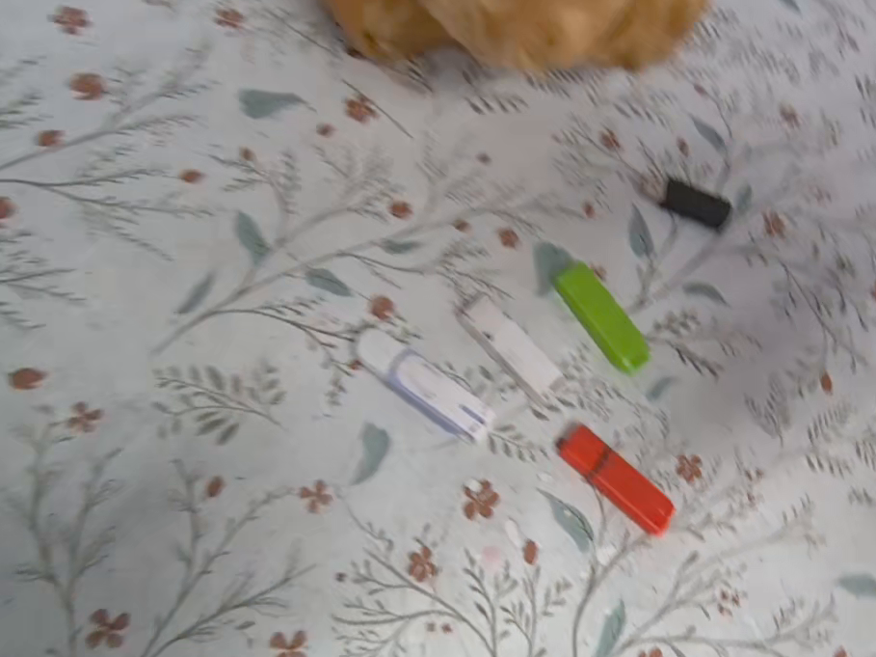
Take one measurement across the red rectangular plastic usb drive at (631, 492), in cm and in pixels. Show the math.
Physical size ~ 5.9 cm
Opposite edges: (564, 434), (669, 525)
Size in pixels = sqrt((669 - 564)**2 + (525 - 434)**2) = 139 px
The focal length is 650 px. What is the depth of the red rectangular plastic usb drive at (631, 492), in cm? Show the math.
Depth = focal length * physical size / size in pixels = 650 * 5.9 / 139 = 27.6 cm
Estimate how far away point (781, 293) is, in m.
0.367
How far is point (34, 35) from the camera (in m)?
0.298
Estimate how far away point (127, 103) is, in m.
0.296
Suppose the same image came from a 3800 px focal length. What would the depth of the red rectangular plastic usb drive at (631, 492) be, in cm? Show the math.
Depth = focal length * physical size / size in pixels = 3800 * 5.9 / 139 = 161.3 cm
